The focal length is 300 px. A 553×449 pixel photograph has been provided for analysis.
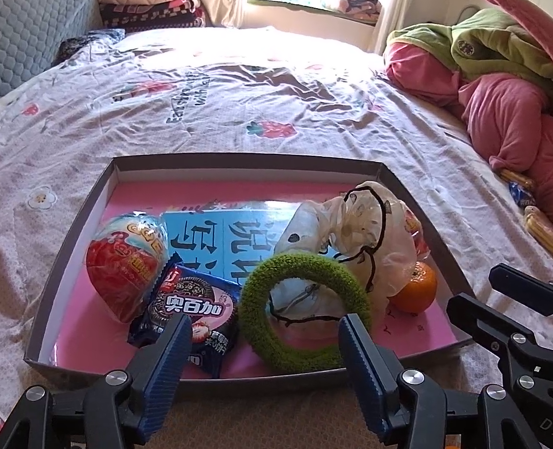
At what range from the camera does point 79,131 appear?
342 mm

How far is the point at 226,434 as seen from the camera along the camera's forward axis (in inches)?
5.10

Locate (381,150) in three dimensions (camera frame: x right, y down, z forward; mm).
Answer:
(161, -115, 426)

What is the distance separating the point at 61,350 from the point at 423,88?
3.217 feet

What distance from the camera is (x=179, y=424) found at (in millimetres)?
129

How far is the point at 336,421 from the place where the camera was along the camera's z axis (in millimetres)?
142

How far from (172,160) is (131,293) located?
16.9 cm

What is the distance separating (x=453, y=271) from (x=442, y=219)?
12.3 centimetres

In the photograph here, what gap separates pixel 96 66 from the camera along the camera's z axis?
58.6 cm

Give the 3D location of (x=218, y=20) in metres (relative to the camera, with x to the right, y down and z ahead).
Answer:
(-0.454, -1.656, 1.960)

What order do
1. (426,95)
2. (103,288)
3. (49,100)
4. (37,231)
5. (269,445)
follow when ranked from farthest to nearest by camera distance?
1. (426,95)
2. (49,100)
3. (37,231)
4. (103,288)
5. (269,445)

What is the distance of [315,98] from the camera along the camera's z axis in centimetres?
54.7

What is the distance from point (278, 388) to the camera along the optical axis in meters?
0.140

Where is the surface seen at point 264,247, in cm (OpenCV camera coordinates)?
(-1.0, 1.8, 23.8)

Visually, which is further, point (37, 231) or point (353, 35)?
point (353, 35)

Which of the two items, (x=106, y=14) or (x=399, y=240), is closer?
(x=399, y=240)

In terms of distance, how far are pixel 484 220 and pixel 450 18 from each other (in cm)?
335.9

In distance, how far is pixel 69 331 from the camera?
153mm

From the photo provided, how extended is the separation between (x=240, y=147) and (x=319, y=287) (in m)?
0.243

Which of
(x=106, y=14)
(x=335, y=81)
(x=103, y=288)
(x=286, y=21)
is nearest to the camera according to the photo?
(x=103, y=288)

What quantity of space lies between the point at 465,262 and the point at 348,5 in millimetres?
2889

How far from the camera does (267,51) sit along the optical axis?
31.73 inches

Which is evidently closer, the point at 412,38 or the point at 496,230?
the point at 496,230
